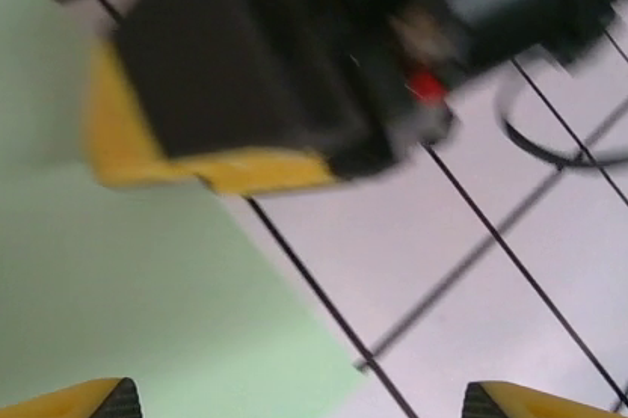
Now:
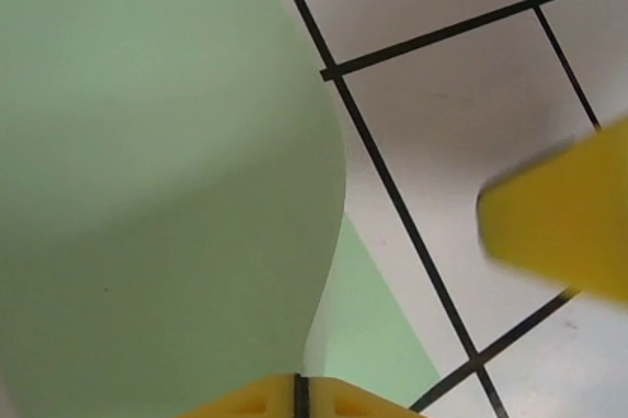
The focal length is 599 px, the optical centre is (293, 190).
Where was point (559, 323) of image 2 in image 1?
[431, 318]
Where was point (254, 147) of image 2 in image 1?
[175, 235]
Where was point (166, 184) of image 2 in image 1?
[115, 275]
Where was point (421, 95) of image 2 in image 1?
hidden
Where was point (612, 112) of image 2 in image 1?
[450, 149]
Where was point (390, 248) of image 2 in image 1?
[289, 288]
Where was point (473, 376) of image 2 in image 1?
[368, 370]
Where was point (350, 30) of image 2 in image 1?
hidden
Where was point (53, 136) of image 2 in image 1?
[28, 258]
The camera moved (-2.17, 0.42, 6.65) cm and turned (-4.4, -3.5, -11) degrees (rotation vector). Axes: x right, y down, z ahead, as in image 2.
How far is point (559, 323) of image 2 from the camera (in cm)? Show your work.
Same point in image 1: (431, 318)
Lens distortion: small
With the camera's turn undone = (431, 318) rotated by (4.4, 3.5, 11) degrees = (445, 300)
Shift in x = 445 − 559 = -114 px
Pixels from centre = 445 − 293 = 152 px
Depth = (focal length × move right − pixels from centre × move ahead) ÷ shift = (599 × (-2.17) − 152 × 6.65) ÷ (-114) = (-1299.83 − 1010.8) ÷ (-114) = -2310.63 ÷ (-114) = 20.3 cm
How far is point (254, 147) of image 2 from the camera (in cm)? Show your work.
Same point in image 1: (175, 235)
Lens distortion: small
With the camera's turn undone = (175, 235) rotated by (4.4, 3.5, 11) degrees = (211, 169)
Shift in x = 211 − 254 = -43 px
Pixels from centre = 211 − 293 = -82 px
Depth = (focal length × move right − pixels from centre × move ahead) ÷ shift = (599 × (-2.17) − (-82) × 6.65) ÷ (-43) = (-1299.83 − (-545.3)) ÷ (-43) = -754.53 ÷ (-43) = 17.5 cm
